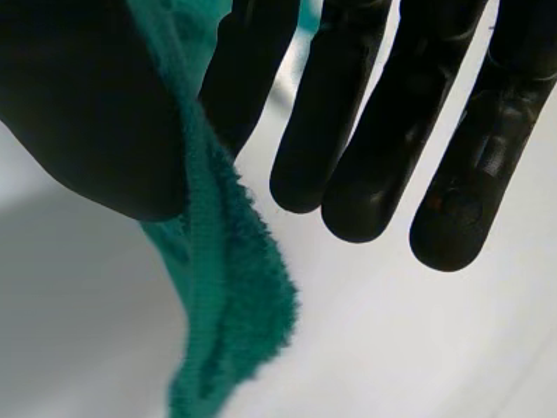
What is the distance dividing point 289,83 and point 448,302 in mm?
178

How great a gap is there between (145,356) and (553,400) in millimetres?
332

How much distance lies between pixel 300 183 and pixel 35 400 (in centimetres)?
14.2

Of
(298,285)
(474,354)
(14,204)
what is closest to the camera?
(14,204)

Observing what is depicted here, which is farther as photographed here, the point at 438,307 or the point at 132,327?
the point at 438,307

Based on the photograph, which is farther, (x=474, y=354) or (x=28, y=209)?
(x=474, y=354)

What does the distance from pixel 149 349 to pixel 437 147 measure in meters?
0.274

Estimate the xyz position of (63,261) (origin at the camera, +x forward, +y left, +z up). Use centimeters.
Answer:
(22.5, 8.8, -2.2)

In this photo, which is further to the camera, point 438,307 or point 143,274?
point 438,307

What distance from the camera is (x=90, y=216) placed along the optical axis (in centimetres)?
23.5

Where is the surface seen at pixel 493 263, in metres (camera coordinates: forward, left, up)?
(0.417, -0.162, -0.041)

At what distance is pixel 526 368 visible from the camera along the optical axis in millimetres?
401

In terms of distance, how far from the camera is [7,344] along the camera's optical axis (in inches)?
8.03

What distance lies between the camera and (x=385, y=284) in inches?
13.19

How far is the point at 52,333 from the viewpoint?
0.214 meters

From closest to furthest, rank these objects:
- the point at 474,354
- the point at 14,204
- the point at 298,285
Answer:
the point at 14,204 < the point at 298,285 < the point at 474,354

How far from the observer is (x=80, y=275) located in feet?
0.743

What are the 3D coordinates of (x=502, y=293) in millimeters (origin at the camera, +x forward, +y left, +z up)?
(412, -169, -64)

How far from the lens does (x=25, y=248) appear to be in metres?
0.218

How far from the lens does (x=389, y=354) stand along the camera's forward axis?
319 millimetres

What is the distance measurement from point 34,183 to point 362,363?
19.2 centimetres

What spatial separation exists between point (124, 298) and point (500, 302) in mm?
289

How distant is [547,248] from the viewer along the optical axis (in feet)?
1.574
